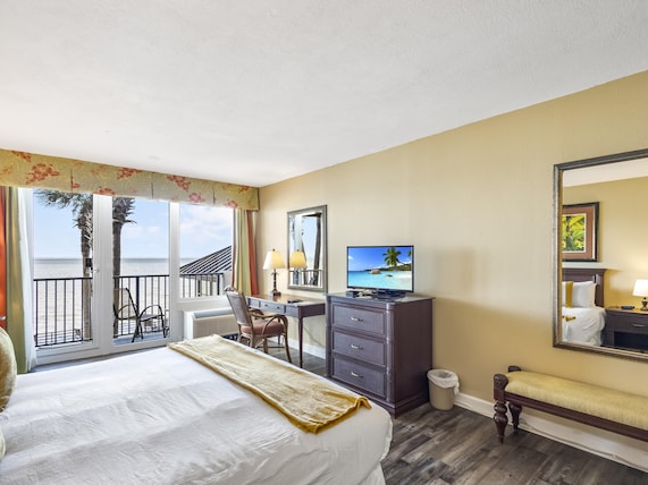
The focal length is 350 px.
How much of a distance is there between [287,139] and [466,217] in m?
1.77

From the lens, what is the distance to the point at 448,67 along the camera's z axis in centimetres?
206

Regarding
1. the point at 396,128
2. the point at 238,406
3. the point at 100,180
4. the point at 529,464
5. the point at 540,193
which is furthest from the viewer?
the point at 100,180

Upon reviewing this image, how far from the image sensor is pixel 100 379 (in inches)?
80.0

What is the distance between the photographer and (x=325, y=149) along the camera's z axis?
365cm

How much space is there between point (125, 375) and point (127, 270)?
3035 mm

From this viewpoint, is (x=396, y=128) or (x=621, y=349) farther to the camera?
(x=396, y=128)

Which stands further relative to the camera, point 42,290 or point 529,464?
point 42,290

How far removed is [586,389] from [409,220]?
1860mm

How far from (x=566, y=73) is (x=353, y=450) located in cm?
241

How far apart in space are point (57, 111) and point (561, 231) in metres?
3.75

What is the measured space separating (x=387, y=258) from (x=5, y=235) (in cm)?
390

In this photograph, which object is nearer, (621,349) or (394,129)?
(621,349)

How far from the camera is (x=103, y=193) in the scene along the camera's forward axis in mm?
4195

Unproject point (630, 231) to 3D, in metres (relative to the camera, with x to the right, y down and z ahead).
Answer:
(1.94, -0.07, 2.21)

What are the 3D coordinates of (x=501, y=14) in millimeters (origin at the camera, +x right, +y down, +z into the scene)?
(808, -1042, 1599)

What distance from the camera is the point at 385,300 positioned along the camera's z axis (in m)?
2.94

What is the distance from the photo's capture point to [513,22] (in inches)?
65.0

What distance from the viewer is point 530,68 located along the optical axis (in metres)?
2.06

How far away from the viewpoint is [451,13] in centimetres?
160

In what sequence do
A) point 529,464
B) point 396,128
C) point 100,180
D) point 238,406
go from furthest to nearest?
point 100,180, point 396,128, point 529,464, point 238,406

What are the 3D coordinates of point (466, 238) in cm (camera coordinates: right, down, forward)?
(120, -3, 294)

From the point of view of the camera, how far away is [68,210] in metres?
4.24
